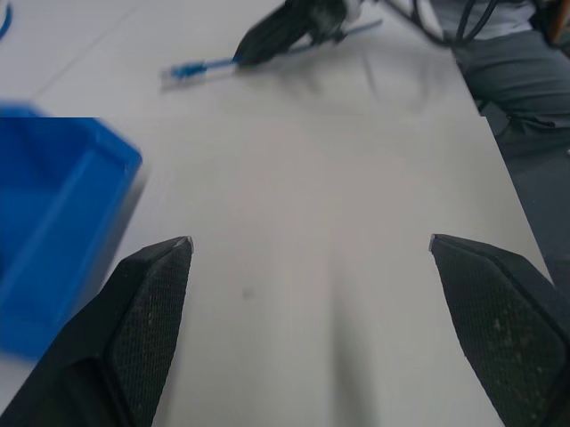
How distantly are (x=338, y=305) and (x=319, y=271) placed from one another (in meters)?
0.02

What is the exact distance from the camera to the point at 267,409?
0.498ft

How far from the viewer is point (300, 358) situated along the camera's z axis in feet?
0.55

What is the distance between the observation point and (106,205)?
183 millimetres

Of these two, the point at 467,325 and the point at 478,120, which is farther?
the point at 478,120

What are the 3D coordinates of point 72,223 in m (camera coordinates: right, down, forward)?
(-0.100, 0.004, 0.164)

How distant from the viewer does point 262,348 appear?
0.17m

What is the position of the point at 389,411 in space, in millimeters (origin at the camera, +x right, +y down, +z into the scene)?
(47, 87, 154)

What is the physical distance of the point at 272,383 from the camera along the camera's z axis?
159mm

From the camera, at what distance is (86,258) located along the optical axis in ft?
0.54

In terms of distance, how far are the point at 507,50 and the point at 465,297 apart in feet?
3.75

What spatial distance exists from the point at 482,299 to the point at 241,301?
130mm

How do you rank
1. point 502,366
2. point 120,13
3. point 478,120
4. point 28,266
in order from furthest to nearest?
point 120,13 → point 478,120 → point 28,266 → point 502,366

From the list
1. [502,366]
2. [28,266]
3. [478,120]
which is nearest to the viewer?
[502,366]

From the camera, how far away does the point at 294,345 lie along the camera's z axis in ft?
0.56

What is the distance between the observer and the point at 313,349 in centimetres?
17.1

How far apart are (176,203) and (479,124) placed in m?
0.26

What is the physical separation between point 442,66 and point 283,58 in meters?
0.16

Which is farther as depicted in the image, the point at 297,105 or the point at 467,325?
the point at 297,105

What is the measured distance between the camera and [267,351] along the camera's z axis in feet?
0.55

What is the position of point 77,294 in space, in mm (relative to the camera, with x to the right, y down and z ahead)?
(-92, 35, 154)

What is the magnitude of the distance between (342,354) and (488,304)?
10.8 centimetres

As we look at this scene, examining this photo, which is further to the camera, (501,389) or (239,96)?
(239,96)
